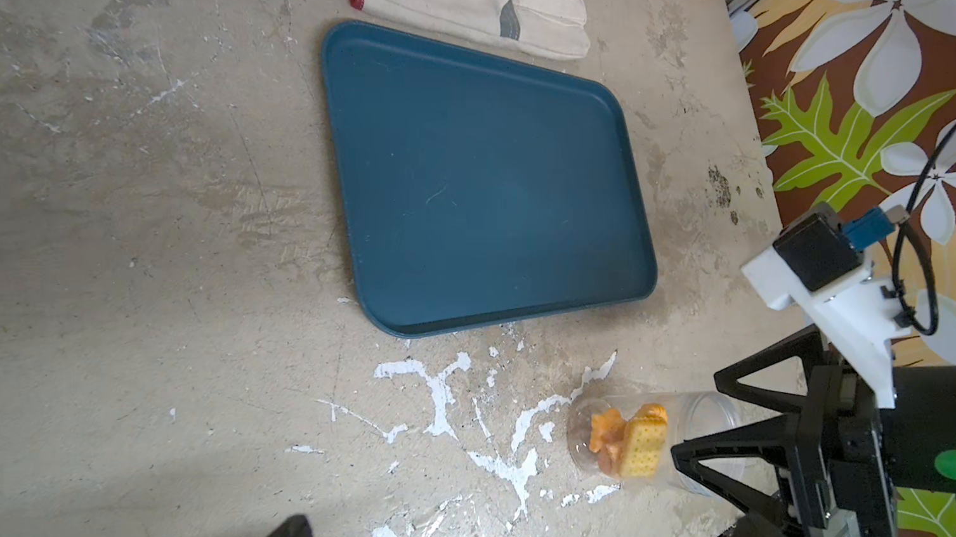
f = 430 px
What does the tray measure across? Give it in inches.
8.7 inches
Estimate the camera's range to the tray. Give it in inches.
14.2 inches
